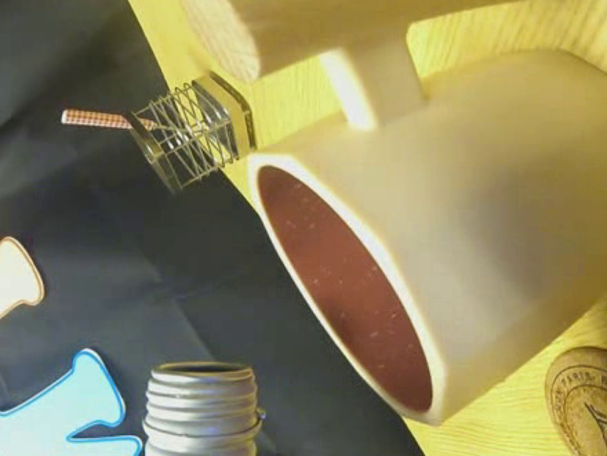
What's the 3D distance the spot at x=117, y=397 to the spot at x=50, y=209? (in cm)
44.1 cm.

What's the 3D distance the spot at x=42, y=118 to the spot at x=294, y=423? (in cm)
78.6 cm.

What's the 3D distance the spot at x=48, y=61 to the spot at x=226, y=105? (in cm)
52.9 cm.

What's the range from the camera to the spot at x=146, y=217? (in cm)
73.6 cm.

